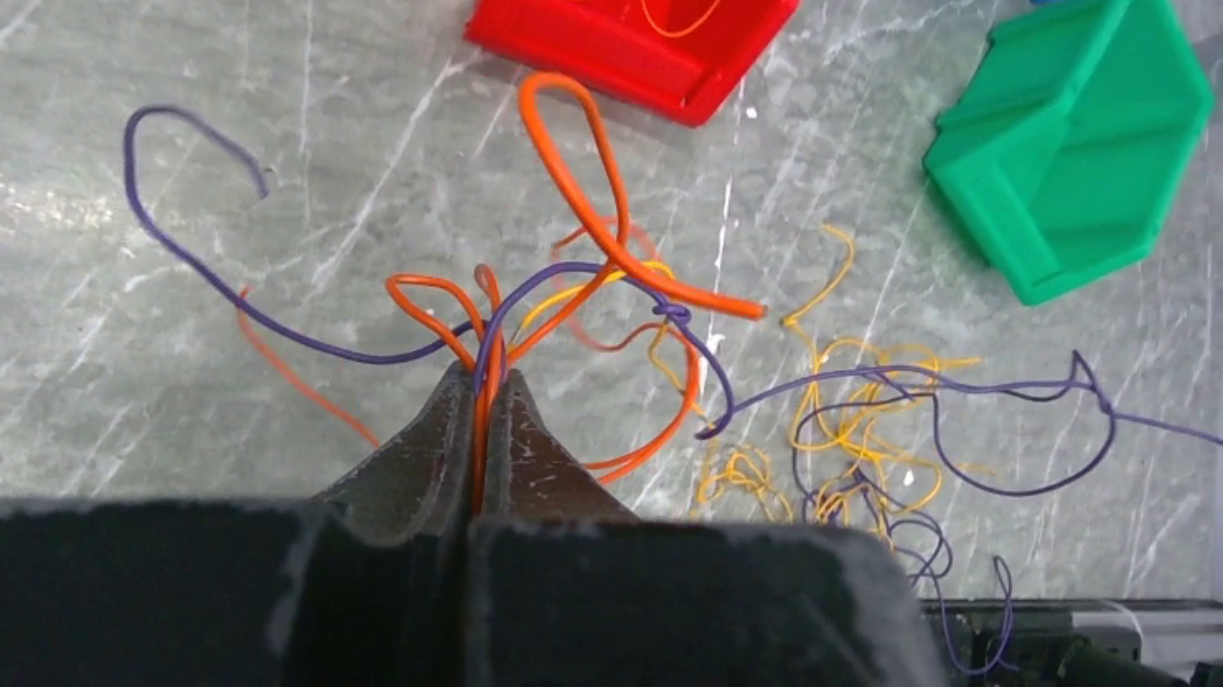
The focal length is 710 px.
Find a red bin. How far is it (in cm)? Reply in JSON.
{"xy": [589, 37], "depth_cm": 28.6}
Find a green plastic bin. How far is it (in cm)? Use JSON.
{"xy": [1030, 172], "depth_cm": 49.5}
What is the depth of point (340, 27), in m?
0.282
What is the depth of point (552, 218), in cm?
32.4
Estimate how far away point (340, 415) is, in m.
0.280
